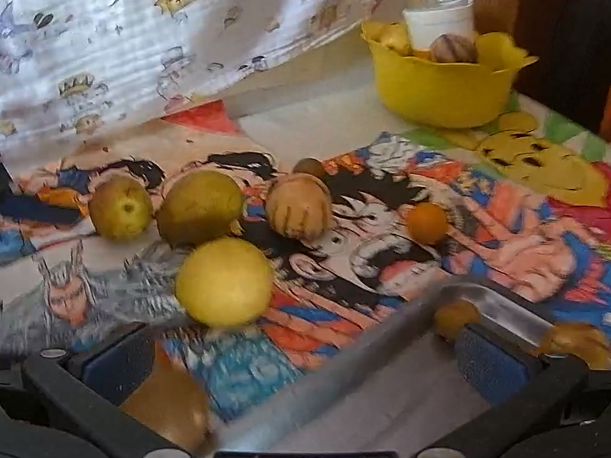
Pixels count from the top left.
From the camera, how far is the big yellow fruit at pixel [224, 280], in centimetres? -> 27.6
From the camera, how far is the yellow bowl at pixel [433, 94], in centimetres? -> 49.6
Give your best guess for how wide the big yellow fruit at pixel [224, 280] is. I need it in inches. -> 2.4
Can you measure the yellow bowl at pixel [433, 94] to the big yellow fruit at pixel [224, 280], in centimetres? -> 33.9
